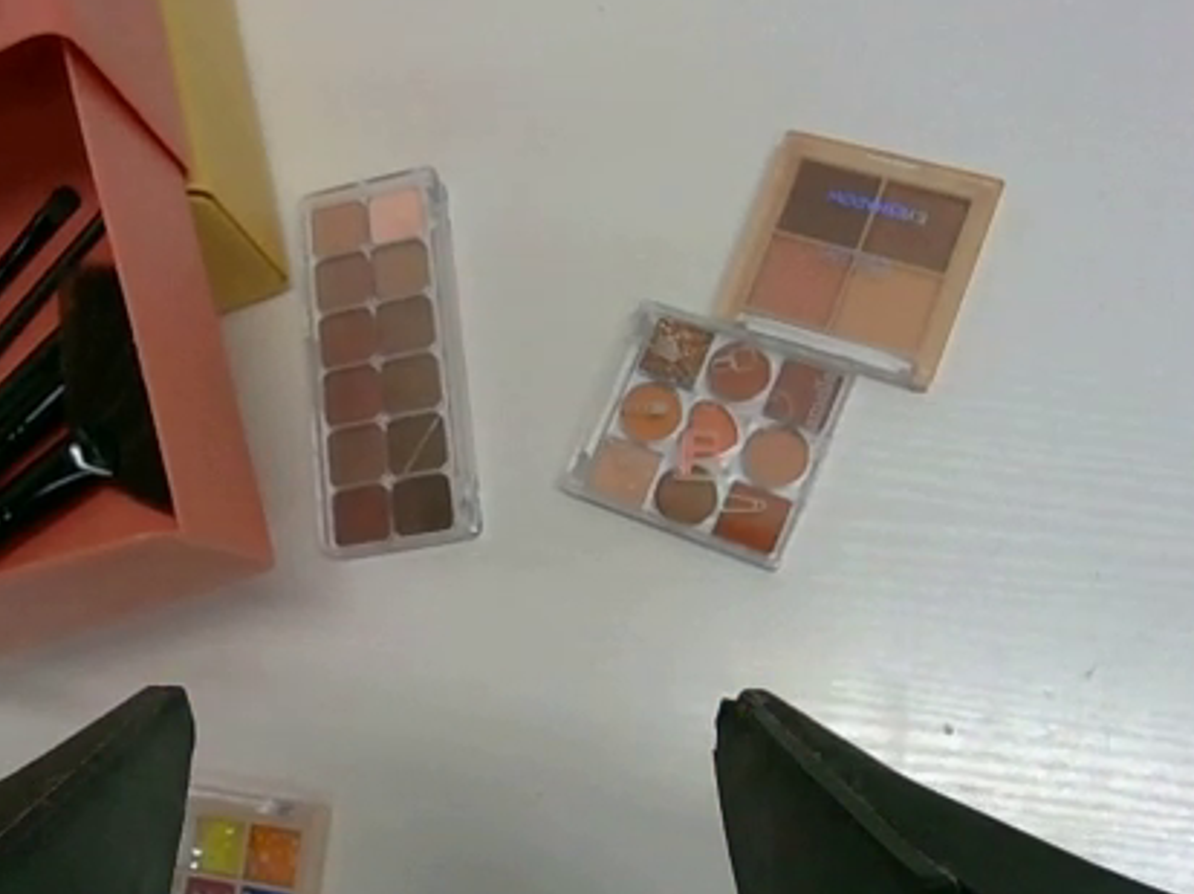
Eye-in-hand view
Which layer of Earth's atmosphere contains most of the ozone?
The stratosphere

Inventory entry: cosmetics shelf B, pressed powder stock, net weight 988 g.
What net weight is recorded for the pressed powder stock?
988 g

Before the grasp: does the tan four-pan palette seen at (862, 258) fit within a 6cm grip aperture?
No.

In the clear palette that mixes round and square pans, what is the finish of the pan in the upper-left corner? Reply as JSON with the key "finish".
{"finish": "glittery"}

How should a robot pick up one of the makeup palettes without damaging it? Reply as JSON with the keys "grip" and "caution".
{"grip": "hold it gently by opposite edges of the case", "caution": "avoid squeezing hard or dropping it, since the lid can crack and the pressed powder can break"}

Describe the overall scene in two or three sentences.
Several makeup palettes, mostly in browns and warm tones, lie on a white surface. A coral-coloured box holding black makeup brushes is at the left, next to something yellow. Two dark gripper fingers reach in from the bottom of the view.

